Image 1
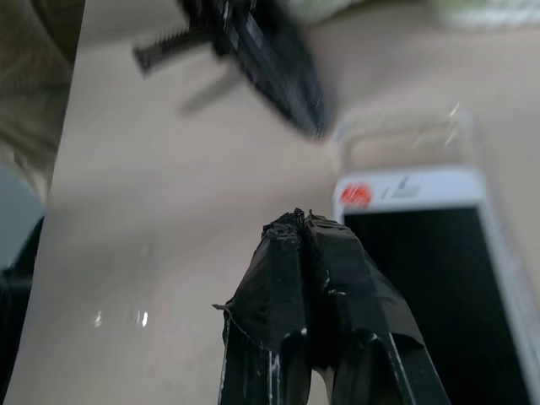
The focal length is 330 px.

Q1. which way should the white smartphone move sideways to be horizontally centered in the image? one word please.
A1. Left

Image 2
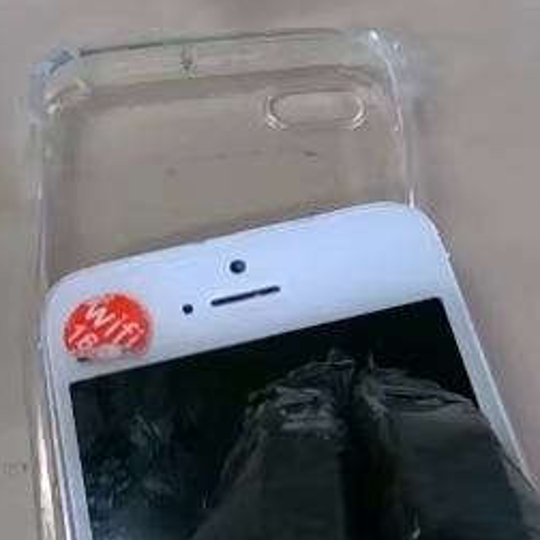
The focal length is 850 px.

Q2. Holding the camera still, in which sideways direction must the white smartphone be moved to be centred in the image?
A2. Right

